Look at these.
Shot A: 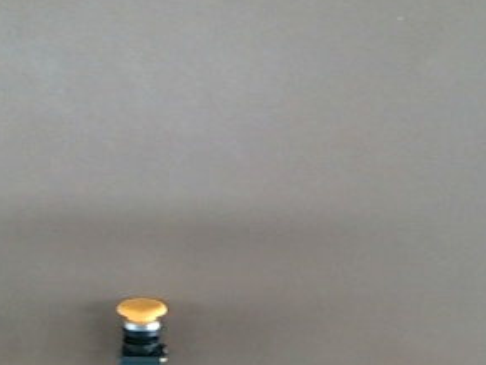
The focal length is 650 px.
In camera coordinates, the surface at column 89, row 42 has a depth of 498 millimetres.
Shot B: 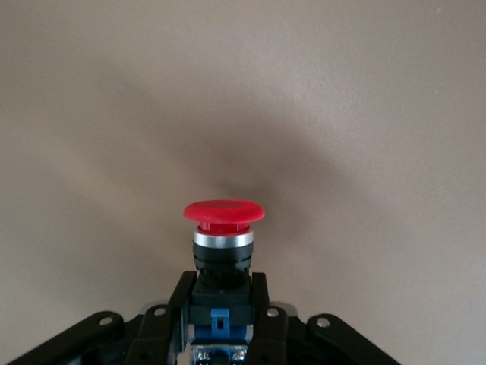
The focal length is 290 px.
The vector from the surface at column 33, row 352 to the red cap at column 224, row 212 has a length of 82 millimetres.
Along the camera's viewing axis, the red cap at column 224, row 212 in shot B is 134 millimetres out.
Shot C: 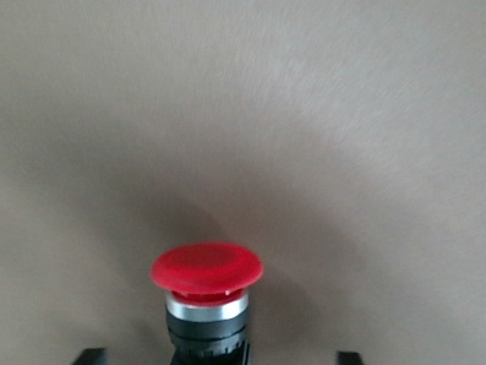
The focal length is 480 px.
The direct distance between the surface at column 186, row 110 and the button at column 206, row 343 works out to 85 millimetres.
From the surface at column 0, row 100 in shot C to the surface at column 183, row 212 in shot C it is 83 millimetres.
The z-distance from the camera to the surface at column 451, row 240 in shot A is 559 millimetres.
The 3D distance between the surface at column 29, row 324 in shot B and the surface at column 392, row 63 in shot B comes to 398 millimetres.
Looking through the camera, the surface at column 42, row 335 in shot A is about 509 millimetres away.
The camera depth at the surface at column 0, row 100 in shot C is 186 millimetres.
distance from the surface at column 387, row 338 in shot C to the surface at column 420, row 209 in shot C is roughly 54 millimetres
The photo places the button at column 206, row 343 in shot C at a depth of 157 millimetres.
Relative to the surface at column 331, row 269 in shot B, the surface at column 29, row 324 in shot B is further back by 46 millimetres.
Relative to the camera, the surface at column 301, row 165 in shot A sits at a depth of 533 millimetres.
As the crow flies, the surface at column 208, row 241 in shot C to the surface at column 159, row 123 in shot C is 50 millimetres.
